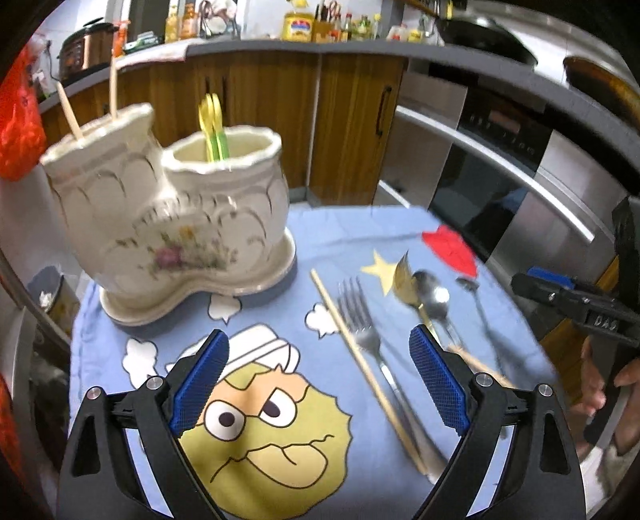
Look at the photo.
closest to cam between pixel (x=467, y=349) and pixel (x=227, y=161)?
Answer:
Pixel (x=227, y=161)
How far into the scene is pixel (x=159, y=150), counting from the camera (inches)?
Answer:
4.7 inches
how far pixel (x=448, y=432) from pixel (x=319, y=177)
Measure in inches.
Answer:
40.9 inches
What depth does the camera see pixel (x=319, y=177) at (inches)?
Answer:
40.7 inches
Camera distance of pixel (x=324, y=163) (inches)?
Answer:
37.7 inches
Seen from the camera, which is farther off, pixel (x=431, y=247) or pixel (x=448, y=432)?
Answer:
Pixel (x=431, y=247)
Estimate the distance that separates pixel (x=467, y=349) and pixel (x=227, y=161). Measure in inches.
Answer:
9.2 inches
